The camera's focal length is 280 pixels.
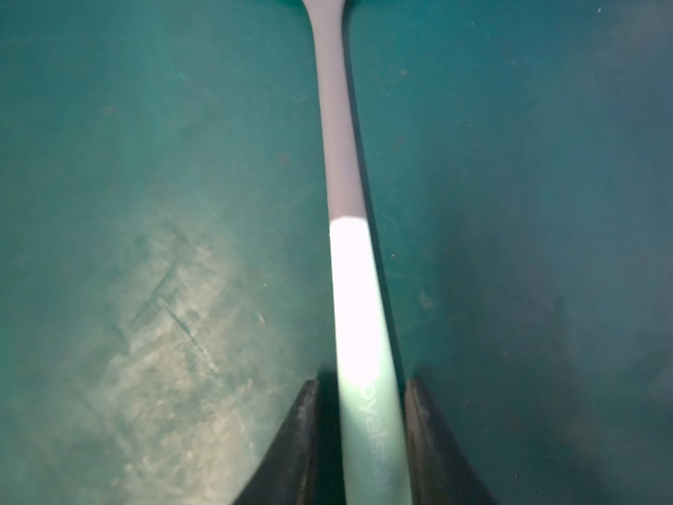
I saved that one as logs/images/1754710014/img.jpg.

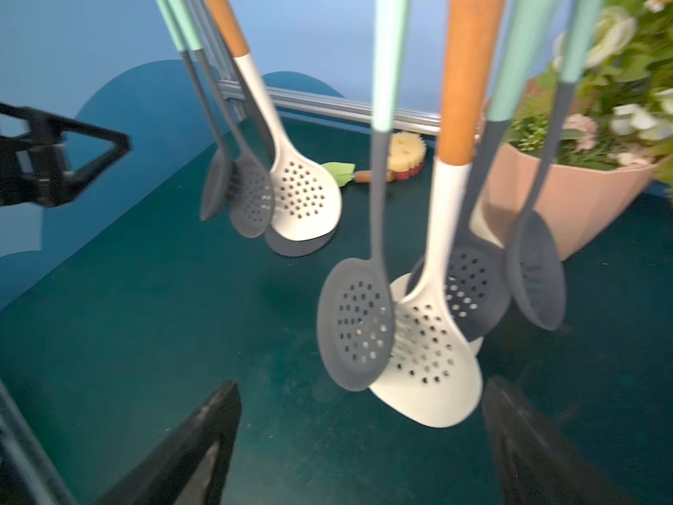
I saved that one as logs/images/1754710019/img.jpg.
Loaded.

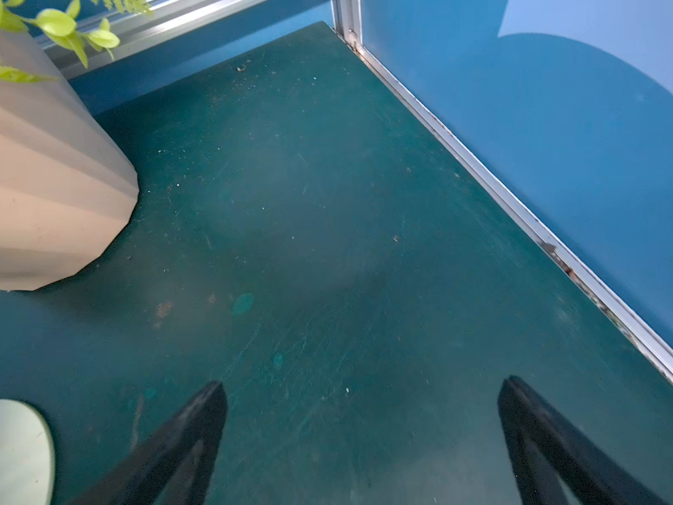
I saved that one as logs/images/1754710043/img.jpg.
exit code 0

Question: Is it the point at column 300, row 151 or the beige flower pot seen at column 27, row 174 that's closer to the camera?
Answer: the beige flower pot seen at column 27, row 174

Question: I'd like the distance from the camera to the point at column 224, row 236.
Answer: about 11.0 inches

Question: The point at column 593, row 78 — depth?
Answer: about 6.9 inches

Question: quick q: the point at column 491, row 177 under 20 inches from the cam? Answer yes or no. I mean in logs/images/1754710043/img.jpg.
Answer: yes

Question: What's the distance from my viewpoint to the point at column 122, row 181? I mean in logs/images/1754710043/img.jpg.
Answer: about 11.0 inches

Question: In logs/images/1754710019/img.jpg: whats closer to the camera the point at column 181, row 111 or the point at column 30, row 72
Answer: the point at column 30, row 72

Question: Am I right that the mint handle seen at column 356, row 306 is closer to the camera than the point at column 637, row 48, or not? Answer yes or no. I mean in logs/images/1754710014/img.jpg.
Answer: yes

